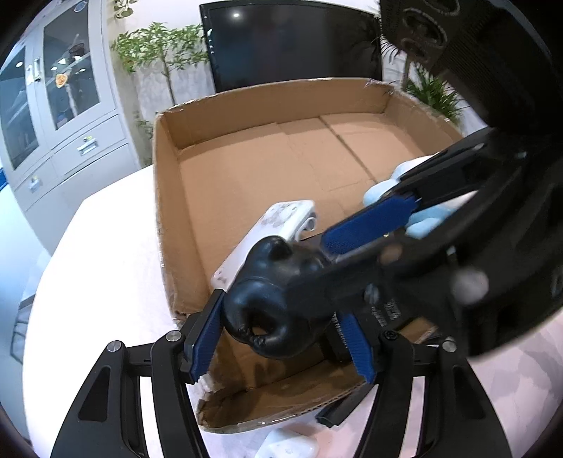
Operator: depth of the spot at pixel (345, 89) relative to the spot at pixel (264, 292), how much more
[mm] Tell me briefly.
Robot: 227 mm farther.
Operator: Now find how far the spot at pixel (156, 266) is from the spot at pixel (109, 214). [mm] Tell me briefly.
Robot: Best guess: 312 mm.
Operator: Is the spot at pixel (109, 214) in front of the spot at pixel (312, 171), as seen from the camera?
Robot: no
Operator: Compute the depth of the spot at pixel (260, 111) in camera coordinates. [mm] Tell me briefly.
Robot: Its depth is about 298 mm.
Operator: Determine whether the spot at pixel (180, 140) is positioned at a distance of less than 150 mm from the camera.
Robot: no
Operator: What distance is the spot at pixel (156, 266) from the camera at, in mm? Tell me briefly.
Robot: I'd estimate 275 mm.
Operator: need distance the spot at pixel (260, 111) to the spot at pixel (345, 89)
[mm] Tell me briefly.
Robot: Looks like 161 mm.
